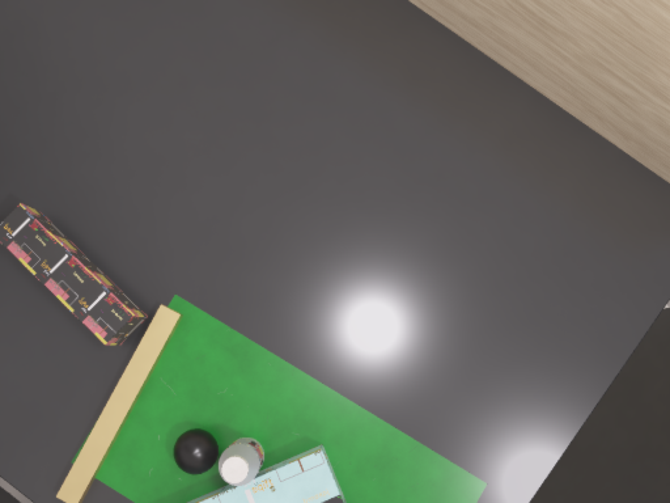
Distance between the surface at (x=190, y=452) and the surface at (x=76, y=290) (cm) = 25
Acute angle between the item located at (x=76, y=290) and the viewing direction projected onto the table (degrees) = 46
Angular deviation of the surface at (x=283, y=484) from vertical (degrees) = 90
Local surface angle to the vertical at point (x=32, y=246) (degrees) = 90
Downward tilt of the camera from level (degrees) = 84
